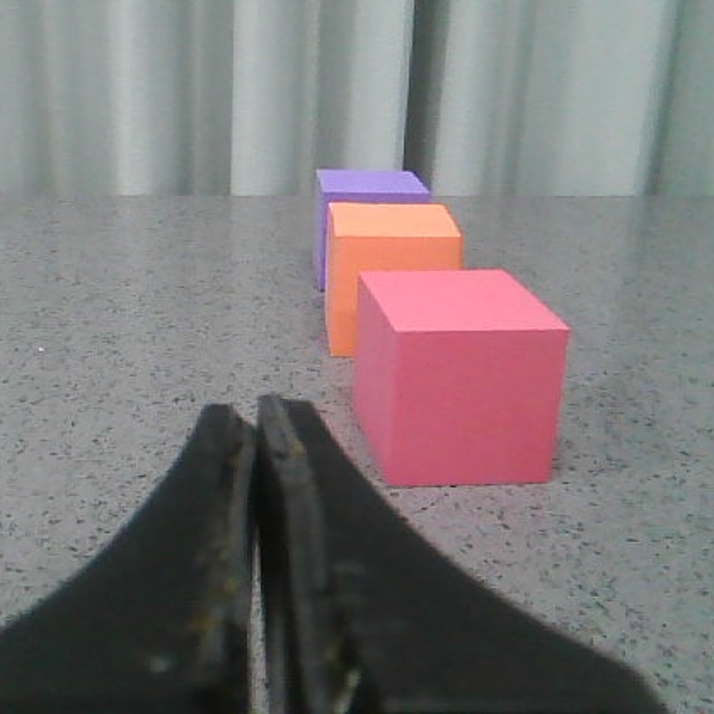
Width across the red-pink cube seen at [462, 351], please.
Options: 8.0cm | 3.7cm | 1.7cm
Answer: 8.0cm
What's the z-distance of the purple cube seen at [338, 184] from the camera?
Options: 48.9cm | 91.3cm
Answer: 48.9cm
